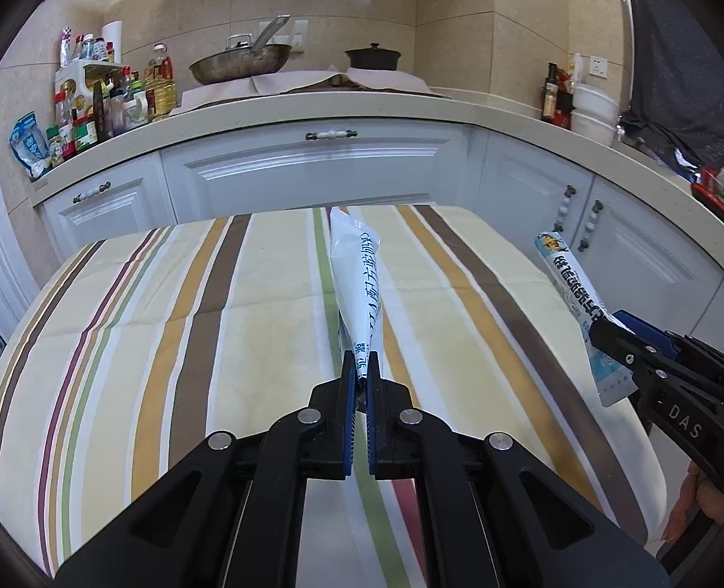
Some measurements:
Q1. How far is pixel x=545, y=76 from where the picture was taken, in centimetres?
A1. 65.4

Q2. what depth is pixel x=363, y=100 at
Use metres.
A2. 0.532

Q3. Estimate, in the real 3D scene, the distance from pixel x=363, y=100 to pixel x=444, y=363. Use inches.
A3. 22.9

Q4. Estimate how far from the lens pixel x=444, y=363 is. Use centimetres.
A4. 21.0

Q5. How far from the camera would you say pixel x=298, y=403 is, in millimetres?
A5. 182

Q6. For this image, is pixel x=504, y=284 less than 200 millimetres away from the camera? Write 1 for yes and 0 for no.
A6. 0

